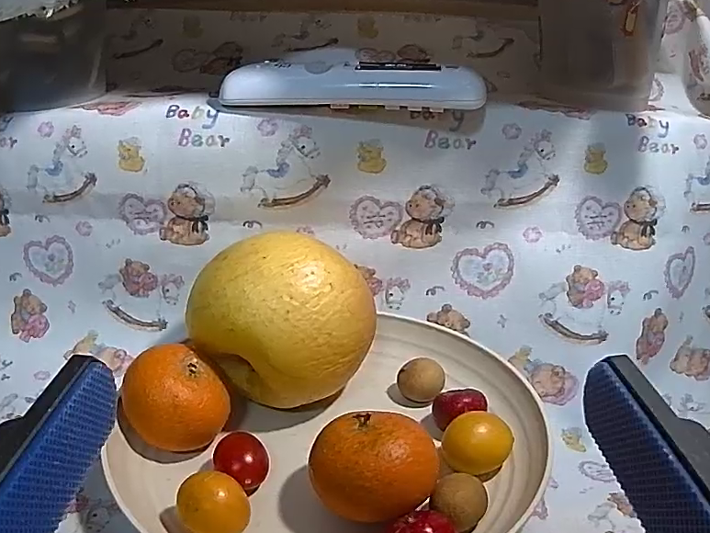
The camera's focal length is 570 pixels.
**How wide is the big yellow pomelo at (283, 311), for grasping purposes? Give it in millimeters. Return JSON.**
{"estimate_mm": 82}

**Distance of the white remote at (272, 83) relative to the bear-print cloth at (7, 244)? Give it in millimeters. Return JSON.**
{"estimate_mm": 199}

**Seen from the camera, which is farther off, the bear-print cloth at (7, 244) or the big yellow pomelo at (283, 311)? Return JSON.**
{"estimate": "bear-print cloth"}

**How far away from the viewer does the white remote at (272, 83) sit? Give it in millimeters. Return JSON.**
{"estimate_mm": 288}

